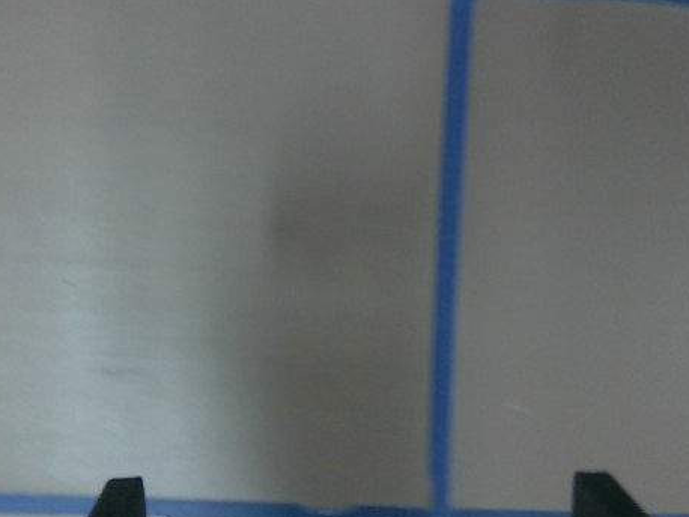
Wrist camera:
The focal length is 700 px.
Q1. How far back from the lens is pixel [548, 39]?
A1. About 299 mm.

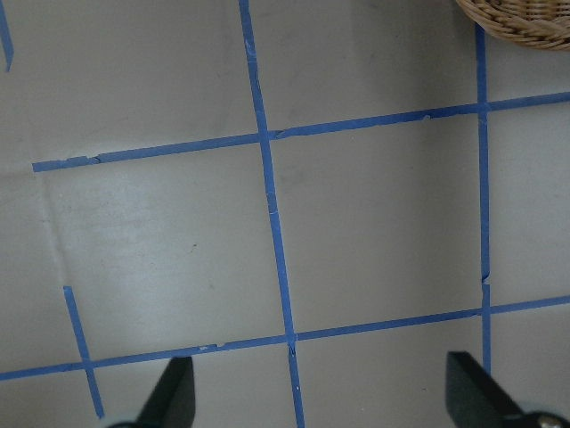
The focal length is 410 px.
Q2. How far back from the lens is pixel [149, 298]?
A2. About 473 mm.

